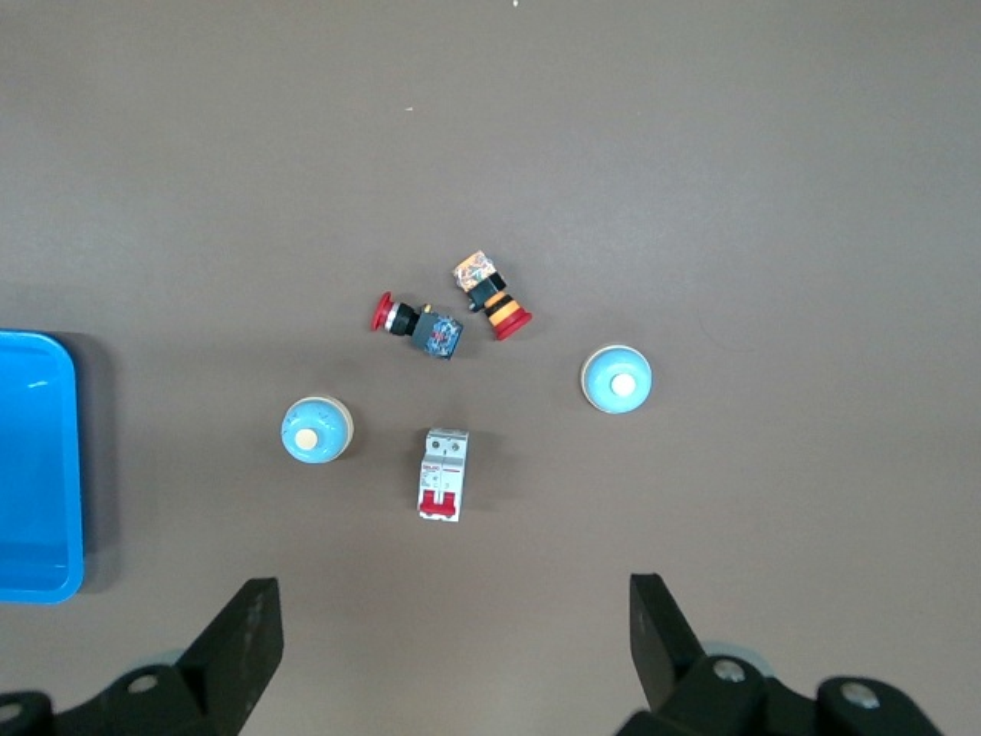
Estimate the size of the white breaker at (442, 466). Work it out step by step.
True span: about 7.7 cm
Edge pixels: (438, 518), (446, 430)
Span in the image = sqrt((446 - 438)^2 + (518 - 430)^2) = 88 px
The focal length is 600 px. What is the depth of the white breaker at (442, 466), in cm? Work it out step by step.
Distance from the camera = focal length * true span / span in the image = 600 * 7.7 / 88 = 52.5 cm
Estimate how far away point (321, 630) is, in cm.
59.8
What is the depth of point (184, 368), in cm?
56.2
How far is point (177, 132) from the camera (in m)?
0.531
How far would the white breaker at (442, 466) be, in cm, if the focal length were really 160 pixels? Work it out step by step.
Distance from the camera = focal length * true span / span in the image = 160 * 7.7 / 88 = 14.0 cm
